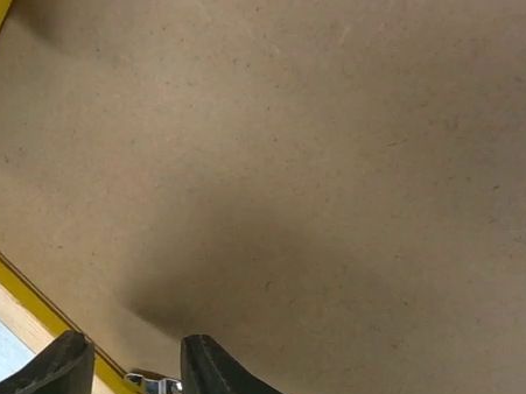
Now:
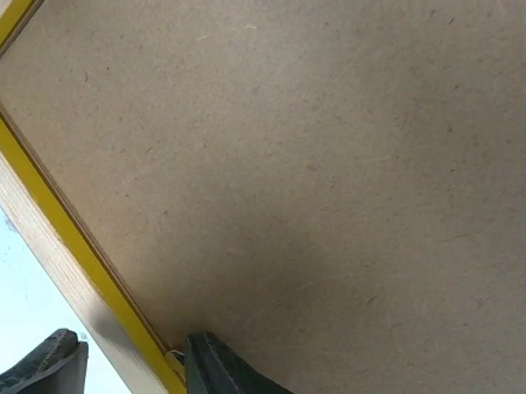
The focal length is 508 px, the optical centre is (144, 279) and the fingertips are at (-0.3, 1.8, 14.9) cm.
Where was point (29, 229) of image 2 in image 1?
out of view
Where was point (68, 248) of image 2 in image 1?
[24, 306]
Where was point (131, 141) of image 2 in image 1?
[52, 202]
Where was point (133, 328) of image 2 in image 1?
[113, 382]
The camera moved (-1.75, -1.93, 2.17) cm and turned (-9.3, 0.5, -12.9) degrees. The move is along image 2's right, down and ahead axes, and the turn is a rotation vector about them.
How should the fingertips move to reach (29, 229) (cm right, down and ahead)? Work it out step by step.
In image 1: out of view, so can't triangulate
Estimated depth ≈ 15.5 cm
Right of the camera = (x − centre x) × depth / focal length = (29 − 144) × 15.5 / 508 = -3.5 cm
Down from the camera = (y − centre y) × depth / focal length = (229 − 279) × 15.5 / 508 = -1.5 cm
Offset = (right, down, depth) − fingertips = (-3.5, -1.5, 15.5) − (-0.3, 1.8, 14.9) = (-3.2, -3.3, 0.6) cm
Between the fingers? no
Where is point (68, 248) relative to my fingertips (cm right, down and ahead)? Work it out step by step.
In image 1: (24, 306)
Lens distortion: small
Without the rotation = (24, 306) rotated by (9.3, -0.5, 12.9) degrees = (25, 196)
Shift in y = 196 − 248 = -52 px
Pixels from centre = 196 − 279 = -83 px
Depth = (focal length × move down − pixels from centre × move ahead) / shift = (508 × (-1.93) − (-83) × 2.17) / (-52) = (-980.44 − (-180.11)) / (-52) = -800.33 / (-52) = 15.4 cm
Right of the camera = (x − centre x) × depth / focal length = (68 − 144) × 15.4 / 508 = -2.3 cm
Down from the camera = (y − centre y) × depth / focal length = (248 − 279) × 15.4 / 508 = -0.9 cm
Offset = (right, down, depth) − fingertips = (-2.3, -0.9, 15.4) − (-0.3, 1.8, 14.9) = (-2.0, -2.7, 0.5) cm
Between the fingers? no
